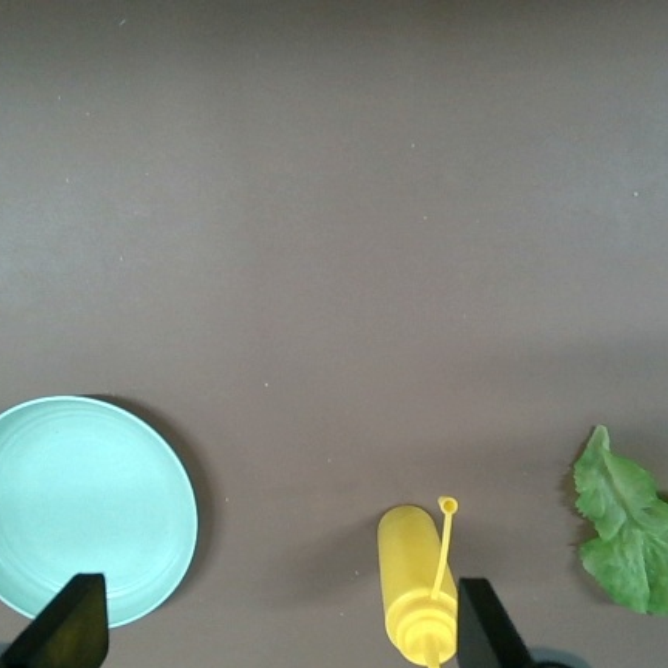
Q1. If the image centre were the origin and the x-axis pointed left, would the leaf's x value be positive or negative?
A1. negative

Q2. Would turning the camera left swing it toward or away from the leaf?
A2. away from

